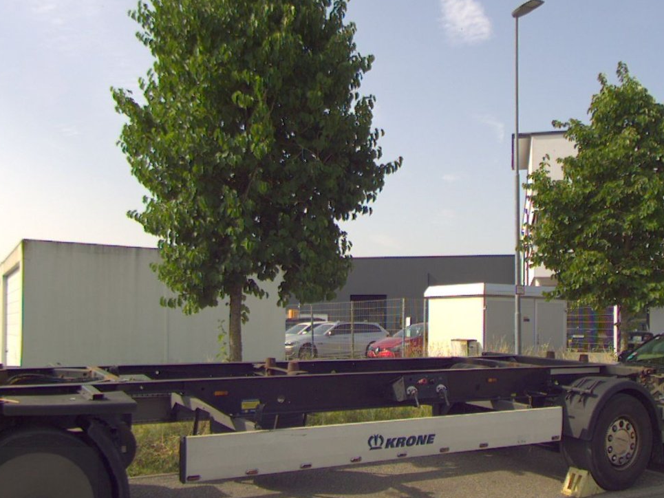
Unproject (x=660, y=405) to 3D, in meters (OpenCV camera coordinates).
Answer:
(3.34, 1.53, 6.80)

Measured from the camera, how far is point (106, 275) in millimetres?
14644

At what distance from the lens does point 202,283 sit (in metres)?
7.94

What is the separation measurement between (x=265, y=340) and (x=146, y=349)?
2.90 meters

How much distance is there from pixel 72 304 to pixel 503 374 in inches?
418

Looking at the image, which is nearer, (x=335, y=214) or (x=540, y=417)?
(x=540, y=417)

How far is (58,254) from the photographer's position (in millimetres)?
14178

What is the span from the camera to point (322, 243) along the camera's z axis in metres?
8.37

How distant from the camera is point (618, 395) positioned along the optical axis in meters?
6.40

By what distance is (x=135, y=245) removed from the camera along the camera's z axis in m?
15.0

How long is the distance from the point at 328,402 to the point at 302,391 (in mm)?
311

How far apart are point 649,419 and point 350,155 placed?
4355 mm

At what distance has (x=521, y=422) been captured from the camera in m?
5.79

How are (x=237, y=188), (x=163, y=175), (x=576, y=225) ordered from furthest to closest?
(x=576, y=225)
(x=237, y=188)
(x=163, y=175)

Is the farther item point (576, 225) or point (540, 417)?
point (576, 225)

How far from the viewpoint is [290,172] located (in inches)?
299

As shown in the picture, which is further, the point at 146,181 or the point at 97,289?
the point at 97,289

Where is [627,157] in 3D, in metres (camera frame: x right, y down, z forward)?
(5.05, -1.49, 11.83)

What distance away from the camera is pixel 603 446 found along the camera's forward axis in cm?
620

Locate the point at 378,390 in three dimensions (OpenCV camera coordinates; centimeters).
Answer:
(39, 115, 565)

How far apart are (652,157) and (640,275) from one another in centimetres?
223

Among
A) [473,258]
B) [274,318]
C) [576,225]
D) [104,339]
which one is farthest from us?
[473,258]

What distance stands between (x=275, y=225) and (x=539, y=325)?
10810 millimetres
